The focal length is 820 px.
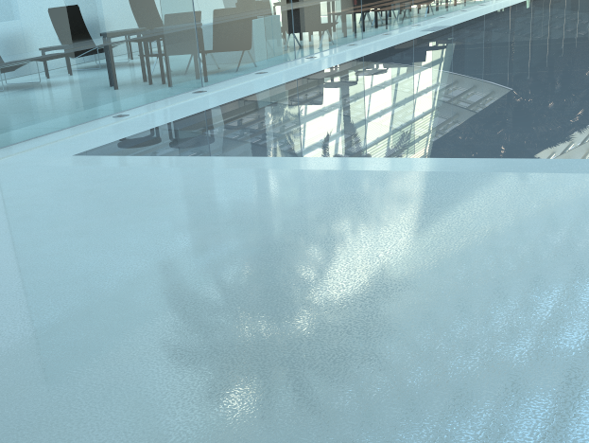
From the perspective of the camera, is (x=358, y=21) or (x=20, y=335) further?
(x=358, y=21)

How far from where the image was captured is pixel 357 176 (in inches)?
224

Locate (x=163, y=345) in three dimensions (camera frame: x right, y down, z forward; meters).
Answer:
(-0.52, 0.48, 3.19)

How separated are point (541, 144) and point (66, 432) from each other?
4.70m

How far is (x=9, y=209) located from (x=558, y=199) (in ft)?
11.6

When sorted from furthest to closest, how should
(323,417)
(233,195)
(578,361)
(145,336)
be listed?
1. (233,195)
2. (145,336)
3. (578,361)
4. (323,417)

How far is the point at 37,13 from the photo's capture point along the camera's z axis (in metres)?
8.70

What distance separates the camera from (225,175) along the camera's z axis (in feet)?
20.0

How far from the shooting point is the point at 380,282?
3.69 meters

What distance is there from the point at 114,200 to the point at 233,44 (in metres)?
6.92

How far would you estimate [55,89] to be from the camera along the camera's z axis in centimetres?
895

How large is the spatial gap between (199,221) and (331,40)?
10.7m

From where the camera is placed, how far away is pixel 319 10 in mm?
14629

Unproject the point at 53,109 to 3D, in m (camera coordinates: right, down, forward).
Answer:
(-2.57, -1.19, 8.93)

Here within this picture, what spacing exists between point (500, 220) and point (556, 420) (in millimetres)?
2112

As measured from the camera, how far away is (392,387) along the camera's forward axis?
2.71 m

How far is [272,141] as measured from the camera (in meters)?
7.47

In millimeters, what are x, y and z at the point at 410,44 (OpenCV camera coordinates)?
(1925, -2902, 14855)

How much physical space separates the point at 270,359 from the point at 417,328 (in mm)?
586

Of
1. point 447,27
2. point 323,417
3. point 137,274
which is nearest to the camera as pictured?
point 323,417

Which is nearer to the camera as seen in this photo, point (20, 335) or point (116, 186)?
point (20, 335)

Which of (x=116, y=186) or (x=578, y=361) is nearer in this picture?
(x=578, y=361)

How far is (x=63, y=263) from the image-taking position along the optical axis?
4.35 meters
